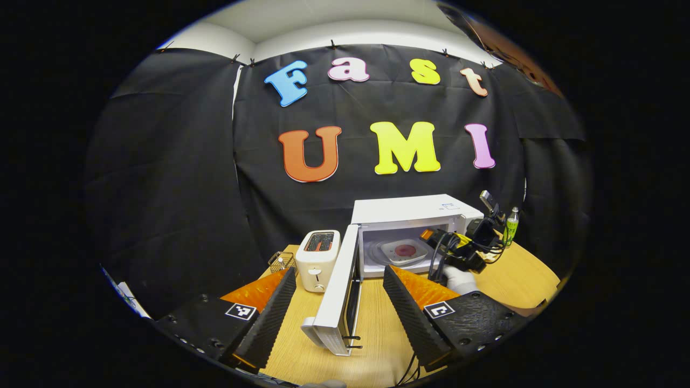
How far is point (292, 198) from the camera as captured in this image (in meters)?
0.775

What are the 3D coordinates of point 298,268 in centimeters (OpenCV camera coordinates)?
(-12.3, 22.1, 42.5)

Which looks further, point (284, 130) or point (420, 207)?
point (284, 130)

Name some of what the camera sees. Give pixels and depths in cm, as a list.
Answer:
- door (337,291): 19.4 cm
- toaster (318,258): 41.5 cm
- table (377,323): 30.2 cm

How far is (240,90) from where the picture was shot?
2.217 feet

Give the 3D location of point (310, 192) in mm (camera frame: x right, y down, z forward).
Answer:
(-150, -25, 775)

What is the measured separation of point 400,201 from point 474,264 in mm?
386

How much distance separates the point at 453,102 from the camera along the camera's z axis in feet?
2.177

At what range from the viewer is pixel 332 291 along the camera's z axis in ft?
0.634

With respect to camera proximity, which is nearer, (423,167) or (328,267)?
(328,267)

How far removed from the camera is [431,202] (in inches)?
20.94

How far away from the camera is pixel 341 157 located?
0.761 metres

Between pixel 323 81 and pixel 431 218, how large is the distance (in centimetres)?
86.5

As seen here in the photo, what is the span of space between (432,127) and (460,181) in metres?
0.338

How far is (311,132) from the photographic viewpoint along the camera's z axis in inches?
29.39

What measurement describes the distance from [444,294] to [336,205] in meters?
0.708

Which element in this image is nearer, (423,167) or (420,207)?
(420,207)

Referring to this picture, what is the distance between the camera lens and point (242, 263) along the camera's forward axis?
2.314 ft
